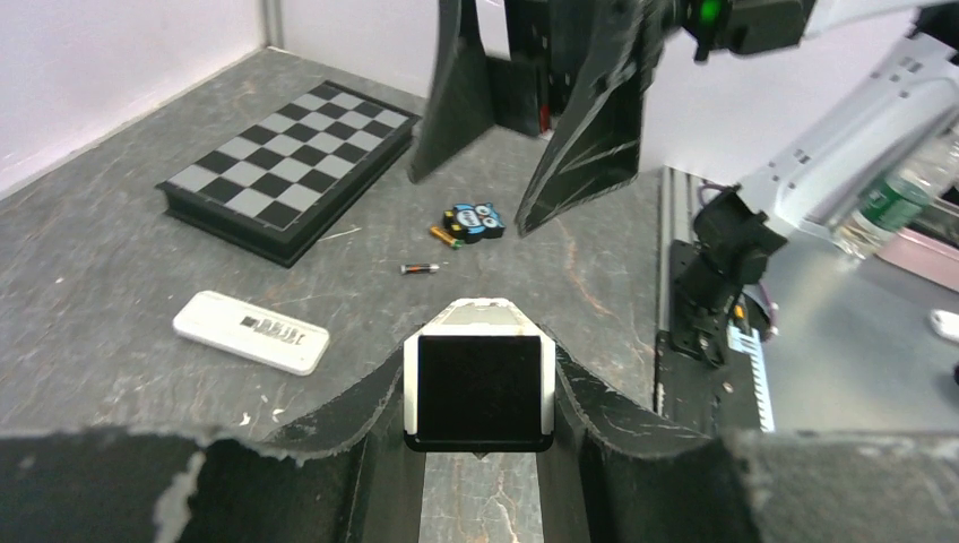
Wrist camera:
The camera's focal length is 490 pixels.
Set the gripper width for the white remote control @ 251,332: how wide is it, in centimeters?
4.6 centimeters
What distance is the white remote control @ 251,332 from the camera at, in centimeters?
43.2 centimeters
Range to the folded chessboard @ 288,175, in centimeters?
56.0 centimeters
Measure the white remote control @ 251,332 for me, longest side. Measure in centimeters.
13.2 centimeters
